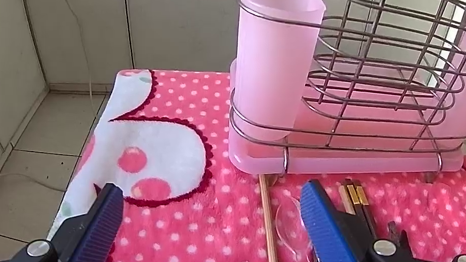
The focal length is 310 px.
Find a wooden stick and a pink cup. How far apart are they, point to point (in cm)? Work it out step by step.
Wooden stick: at (262, 181), depth ≈ 27.4 cm
Pink cup: at (274, 55), depth ≈ 20.8 cm
Gap across the image ≈ 10.3 cm
Depth gap = 27.4 − 20.8 = 6.6 cm
Straight-line distance = √(gap across the image² + depth gap²) = √(10.3² + 6.6²) = 12.2 cm
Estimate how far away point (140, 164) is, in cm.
29.5
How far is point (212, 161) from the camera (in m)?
0.30
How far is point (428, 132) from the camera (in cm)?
26.7
